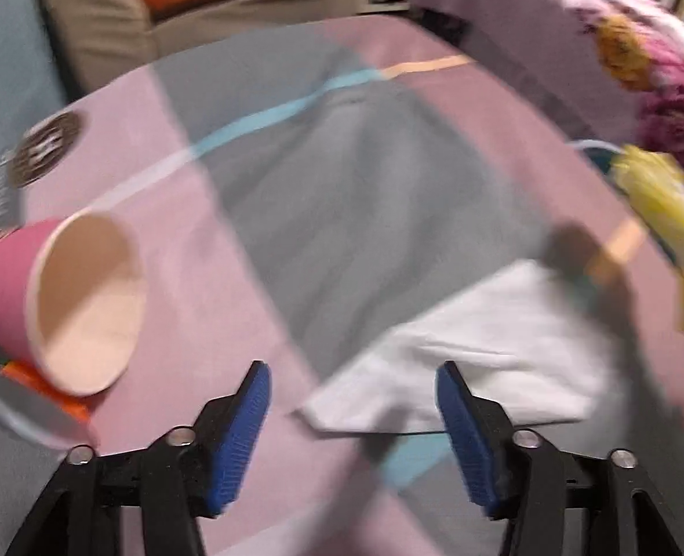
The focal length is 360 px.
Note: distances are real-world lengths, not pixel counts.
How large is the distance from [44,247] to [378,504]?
0.490 feet

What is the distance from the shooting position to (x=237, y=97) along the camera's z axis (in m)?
0.222

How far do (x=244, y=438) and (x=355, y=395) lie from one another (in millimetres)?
58

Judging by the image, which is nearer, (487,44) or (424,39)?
(424,39)

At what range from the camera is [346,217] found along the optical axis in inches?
6.98

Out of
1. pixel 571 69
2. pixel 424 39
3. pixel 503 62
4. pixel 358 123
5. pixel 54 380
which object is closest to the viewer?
pixel 54 380

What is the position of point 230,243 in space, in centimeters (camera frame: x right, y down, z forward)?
(-5.5, -1.7, 16.8)

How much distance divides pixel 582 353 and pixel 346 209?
0.472 feet

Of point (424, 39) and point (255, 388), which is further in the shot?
point (424, 39)

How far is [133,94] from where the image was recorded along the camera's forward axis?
227 millimetres

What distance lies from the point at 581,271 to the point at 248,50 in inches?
11.96

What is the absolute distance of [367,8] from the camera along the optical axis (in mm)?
1138

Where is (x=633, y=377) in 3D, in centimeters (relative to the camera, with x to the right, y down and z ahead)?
(15.9, 5.4, 14.1)

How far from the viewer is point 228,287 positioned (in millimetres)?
158

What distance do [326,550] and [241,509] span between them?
3.7 centimetres

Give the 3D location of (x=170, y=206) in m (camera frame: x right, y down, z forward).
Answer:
(-0.094, -0.039, 0.177)

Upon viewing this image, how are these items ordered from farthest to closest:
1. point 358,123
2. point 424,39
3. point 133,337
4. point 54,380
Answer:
point 424,39, point 358,123, point 133,337, point 54,380

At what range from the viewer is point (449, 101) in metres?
0.231

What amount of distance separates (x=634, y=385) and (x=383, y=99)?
240 mm

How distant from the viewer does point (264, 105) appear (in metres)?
0.217

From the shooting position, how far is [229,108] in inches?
8.49

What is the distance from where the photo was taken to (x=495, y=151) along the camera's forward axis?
20.8 centimetres

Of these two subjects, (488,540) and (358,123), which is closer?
(488,540)
